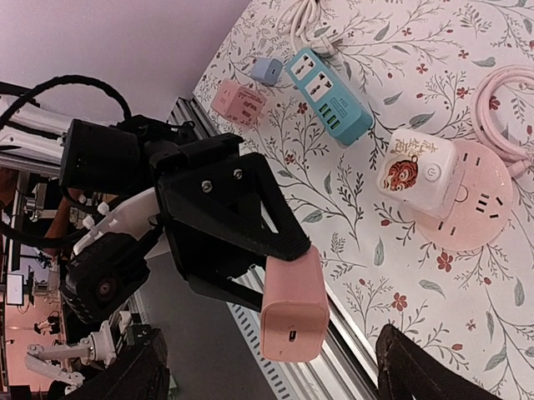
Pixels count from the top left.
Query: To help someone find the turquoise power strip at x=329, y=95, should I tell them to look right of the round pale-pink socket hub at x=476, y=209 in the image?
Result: No
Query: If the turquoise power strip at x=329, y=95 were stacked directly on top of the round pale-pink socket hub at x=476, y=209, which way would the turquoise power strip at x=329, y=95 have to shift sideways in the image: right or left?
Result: Right
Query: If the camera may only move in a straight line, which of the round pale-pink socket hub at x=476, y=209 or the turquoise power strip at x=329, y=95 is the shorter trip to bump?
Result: The round pale-pink socket hub
